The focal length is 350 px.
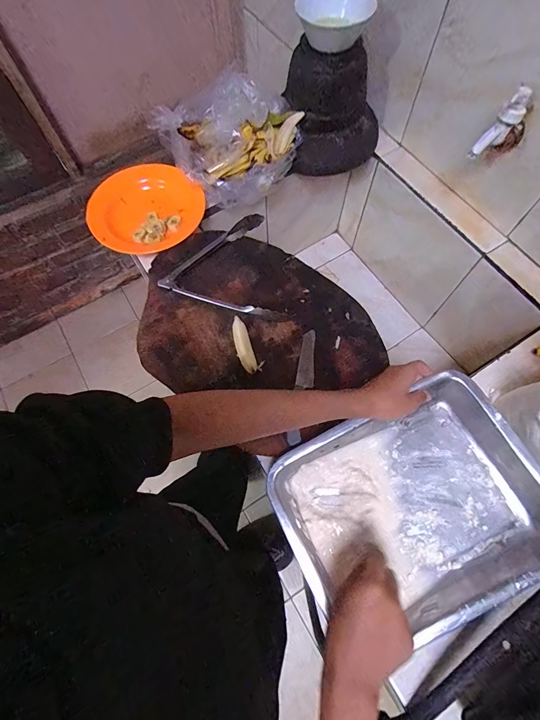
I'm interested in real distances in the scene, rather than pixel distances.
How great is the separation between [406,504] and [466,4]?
723 mm

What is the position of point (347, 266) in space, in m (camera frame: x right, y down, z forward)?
(0.216, -0.261, 0.959)

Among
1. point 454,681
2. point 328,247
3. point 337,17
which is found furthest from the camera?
point 328,247

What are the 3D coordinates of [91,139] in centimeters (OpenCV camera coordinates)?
(-50.5, -62.5, 97.9)

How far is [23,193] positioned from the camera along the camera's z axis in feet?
3.40

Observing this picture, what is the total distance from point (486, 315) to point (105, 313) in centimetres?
142.4

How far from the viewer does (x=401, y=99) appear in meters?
0.67

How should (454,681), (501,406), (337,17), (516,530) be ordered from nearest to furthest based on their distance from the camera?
(454,681) → (516,530) → (501,406) → (337,17)

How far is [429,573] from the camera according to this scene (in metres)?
0.42

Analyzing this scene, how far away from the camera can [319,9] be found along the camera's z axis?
0.55m

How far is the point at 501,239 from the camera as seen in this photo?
63.2 cm

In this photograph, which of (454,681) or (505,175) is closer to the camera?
(454,681)

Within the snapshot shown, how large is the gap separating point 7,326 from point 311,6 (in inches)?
56.07

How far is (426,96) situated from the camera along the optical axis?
2.090 feet

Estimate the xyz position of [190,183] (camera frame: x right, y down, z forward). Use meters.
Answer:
(-0.146, -0.324, 0.635)

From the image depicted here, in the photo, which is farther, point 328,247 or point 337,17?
point 328,247

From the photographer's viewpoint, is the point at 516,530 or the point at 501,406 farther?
the point at 501,406

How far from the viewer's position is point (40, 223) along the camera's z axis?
109.9cm

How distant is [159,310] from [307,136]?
429 millimetres

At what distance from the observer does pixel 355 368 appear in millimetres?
520

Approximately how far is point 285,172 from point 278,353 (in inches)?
14.87

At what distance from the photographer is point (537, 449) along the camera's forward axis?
0.43 meters

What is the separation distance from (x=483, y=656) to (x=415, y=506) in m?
0.15
